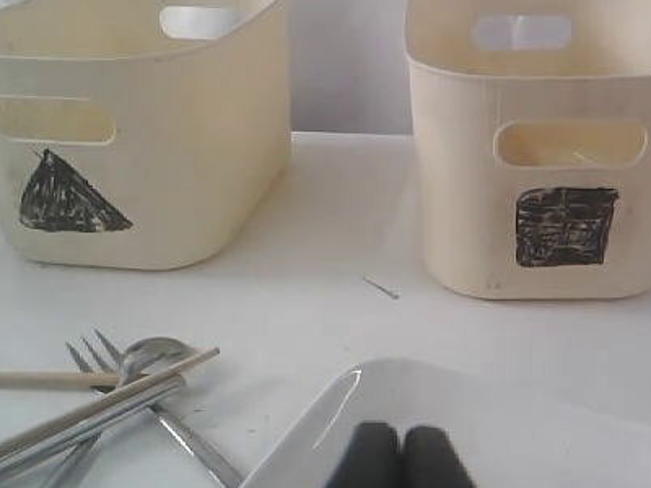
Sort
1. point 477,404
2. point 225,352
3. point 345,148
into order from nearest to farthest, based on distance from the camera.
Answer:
1. point 477,404
2. point 225,352
3. point 345,148

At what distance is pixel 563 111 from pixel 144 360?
0.879ft

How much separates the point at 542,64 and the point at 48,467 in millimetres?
476

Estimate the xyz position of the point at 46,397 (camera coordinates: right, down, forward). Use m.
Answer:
(-0.148, 0.082, 0.444)

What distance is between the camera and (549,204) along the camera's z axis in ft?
1.44

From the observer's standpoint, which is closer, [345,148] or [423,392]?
[423,392]

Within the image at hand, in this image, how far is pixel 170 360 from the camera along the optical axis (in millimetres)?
465

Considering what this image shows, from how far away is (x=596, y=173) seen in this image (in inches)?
16.68

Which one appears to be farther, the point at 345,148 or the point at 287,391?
the point at 345,148

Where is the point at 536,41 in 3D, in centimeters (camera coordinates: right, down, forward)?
(18.2, -17.5, 68.6)

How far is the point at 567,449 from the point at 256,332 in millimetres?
199

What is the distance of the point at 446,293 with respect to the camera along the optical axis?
506mm

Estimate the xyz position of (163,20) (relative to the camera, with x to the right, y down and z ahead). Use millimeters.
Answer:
(-145, -203, 754)

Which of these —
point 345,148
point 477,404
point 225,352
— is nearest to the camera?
point 477,404

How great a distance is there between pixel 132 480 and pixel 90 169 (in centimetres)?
21.2

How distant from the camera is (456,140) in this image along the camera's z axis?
1.420 feet

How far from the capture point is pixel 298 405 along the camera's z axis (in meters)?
0.42

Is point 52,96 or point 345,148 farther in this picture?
point 345,148

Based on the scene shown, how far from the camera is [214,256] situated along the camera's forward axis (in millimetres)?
571

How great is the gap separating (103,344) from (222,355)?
73 mm

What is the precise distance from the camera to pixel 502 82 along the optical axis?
40.0cm

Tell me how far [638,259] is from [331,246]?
0.21 metres

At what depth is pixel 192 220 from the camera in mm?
540
